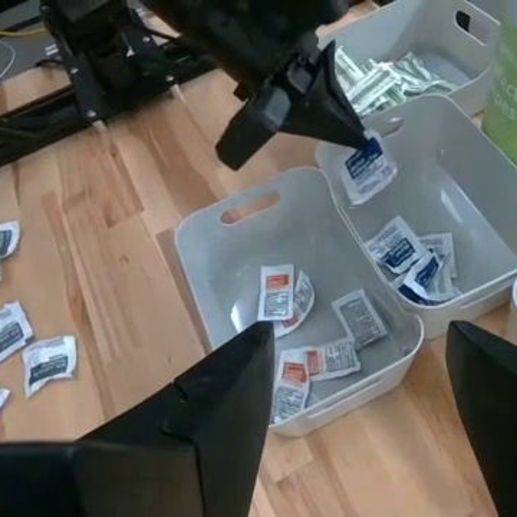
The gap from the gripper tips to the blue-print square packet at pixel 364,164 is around 0.29m.
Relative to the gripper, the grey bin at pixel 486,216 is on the right.
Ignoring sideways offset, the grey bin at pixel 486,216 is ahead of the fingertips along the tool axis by 0.33m.
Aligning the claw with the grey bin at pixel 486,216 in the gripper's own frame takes 0.14m right and 0.06m down.
